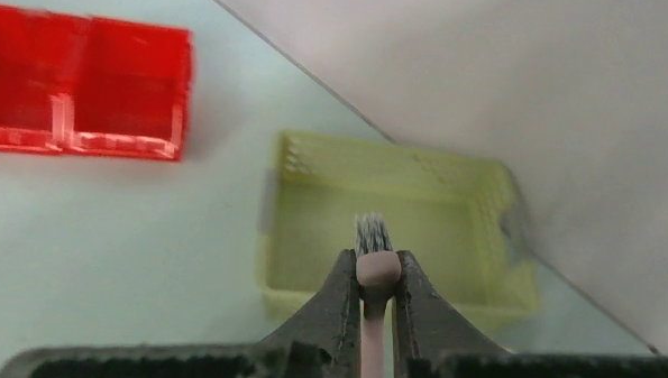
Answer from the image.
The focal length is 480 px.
Identify the one closer to the camera: point (x=558, y=121) or point (x=194, y=144). Answer in a sentence. Pretty sure it's point (x=558, y=121).
What's the length of the vector from point (x=373, y=2) to point (x=582, y=258)? Answer in a sentence. It comes to 16.9 inches.
Guess how far point (x=299, y=233) is from the lens. Answer in a sentence. That's 22.8 inches.
Let me check the distance from point (x=299, y=233) to point (x=73, y=193). Tell me briefly. 9.9 inches
